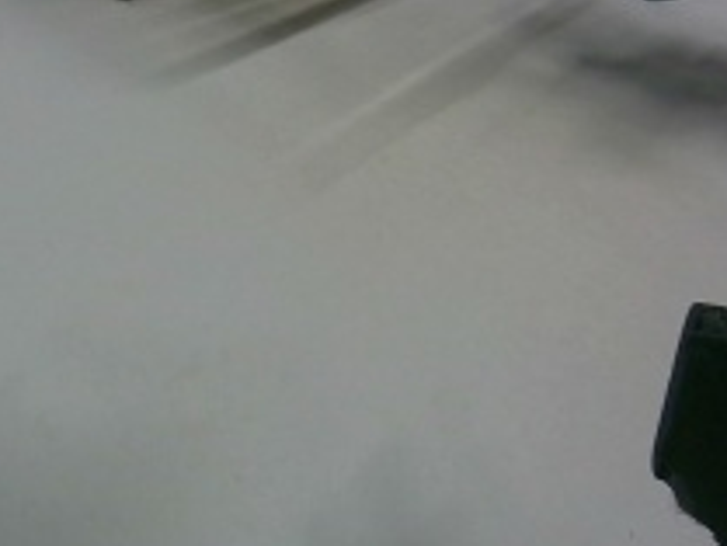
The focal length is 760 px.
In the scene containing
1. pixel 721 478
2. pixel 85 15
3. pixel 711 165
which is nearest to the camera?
pixel 721 478

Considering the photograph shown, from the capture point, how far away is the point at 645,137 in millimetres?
326

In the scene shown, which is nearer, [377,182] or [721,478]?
[721,478]

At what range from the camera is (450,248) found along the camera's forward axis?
23.5 cm

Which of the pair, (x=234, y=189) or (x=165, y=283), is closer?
(x=165, y=283)

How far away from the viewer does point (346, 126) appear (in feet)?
0.880

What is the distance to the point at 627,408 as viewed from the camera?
0.686 feet

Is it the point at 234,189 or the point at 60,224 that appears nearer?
the point at 60,224

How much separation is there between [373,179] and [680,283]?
3.96 inches

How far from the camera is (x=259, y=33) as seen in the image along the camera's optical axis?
0.301 metres

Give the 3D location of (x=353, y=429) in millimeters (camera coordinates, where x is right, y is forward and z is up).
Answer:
(-3, 175, -36)

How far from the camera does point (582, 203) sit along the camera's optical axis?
27.6 cm

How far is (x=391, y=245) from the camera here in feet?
0.748

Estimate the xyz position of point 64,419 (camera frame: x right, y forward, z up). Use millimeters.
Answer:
(-63, 151, -31)

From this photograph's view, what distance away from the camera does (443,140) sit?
28.0 cm

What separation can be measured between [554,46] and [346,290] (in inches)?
8.38

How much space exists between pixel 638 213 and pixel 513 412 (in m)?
0.116

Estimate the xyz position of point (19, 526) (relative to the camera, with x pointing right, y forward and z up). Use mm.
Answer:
(-65, 132, -48)

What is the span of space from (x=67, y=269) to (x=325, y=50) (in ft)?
0.531

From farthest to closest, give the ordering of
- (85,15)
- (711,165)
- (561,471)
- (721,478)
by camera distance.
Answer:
(711,165), (85,15), (561,471), (721,478)

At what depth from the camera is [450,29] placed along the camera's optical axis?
1.151ft

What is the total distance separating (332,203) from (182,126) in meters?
0.055

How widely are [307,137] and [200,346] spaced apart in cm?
10.3
